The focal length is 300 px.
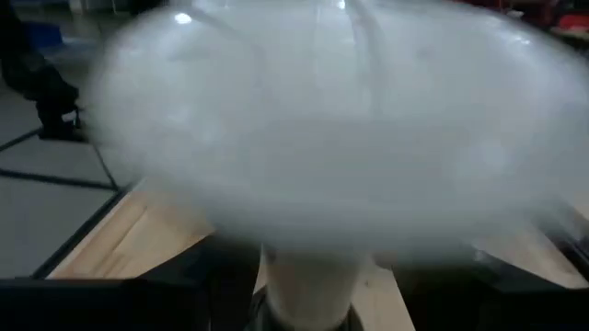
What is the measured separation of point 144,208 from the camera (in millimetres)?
476

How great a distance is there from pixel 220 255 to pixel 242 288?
0.016 m

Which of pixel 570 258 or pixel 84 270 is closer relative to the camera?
pixel 84 270

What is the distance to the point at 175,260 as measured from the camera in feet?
0.212

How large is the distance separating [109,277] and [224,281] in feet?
1.278

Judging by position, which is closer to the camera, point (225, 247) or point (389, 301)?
point (225, 247)

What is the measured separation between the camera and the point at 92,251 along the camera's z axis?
397mm

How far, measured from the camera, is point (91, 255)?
0.393 meters

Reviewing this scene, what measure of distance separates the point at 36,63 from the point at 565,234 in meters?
1.014

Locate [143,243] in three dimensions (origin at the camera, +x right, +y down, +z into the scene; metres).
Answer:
(-0.216, 0.108, 0.416)

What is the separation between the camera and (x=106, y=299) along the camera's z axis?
0.034 m

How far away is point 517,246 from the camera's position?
46.0 cm

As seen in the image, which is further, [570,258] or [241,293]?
[570,258]

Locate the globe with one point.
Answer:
(321, 138)

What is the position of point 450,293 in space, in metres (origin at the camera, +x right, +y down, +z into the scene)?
(0.036, 0.029, 0.068)

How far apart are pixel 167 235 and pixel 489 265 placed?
44.0 centimetres

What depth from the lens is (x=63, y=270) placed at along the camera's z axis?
14.53 inches

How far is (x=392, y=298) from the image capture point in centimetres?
36.9
